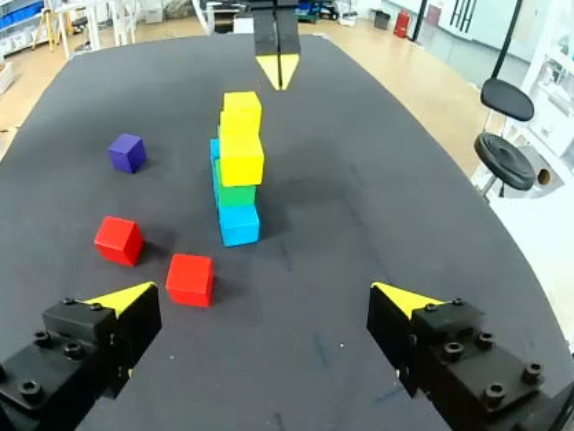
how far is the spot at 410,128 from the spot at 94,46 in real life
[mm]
2933 mm

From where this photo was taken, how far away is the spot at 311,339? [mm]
211 mm

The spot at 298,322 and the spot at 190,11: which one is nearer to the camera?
the spot at 298,322

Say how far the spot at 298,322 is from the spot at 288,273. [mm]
45 mm

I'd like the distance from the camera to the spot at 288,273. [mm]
246 mm

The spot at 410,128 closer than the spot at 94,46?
yes

